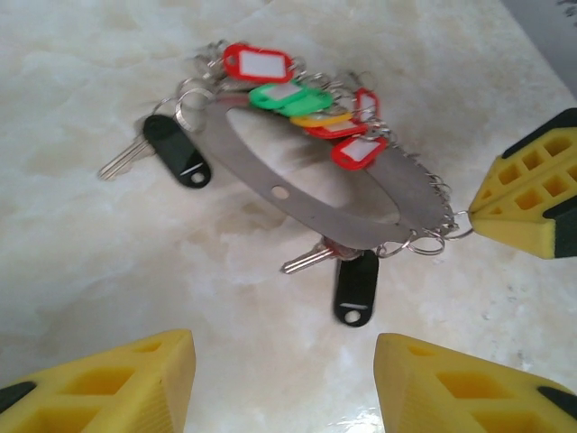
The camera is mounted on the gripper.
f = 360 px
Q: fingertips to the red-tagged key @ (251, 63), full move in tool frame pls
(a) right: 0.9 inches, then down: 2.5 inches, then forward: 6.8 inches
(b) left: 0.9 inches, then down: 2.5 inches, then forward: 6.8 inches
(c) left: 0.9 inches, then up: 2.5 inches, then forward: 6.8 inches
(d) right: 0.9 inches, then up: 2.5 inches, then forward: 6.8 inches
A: c
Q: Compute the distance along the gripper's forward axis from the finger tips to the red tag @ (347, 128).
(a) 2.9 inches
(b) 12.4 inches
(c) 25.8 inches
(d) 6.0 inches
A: d
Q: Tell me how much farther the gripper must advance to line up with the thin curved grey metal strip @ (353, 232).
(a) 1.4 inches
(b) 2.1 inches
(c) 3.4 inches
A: c
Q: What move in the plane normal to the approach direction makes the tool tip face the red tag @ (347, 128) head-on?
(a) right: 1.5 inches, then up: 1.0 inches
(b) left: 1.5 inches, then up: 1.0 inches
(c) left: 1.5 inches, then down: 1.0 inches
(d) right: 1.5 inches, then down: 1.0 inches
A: a
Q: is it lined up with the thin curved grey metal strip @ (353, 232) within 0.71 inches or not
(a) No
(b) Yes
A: a
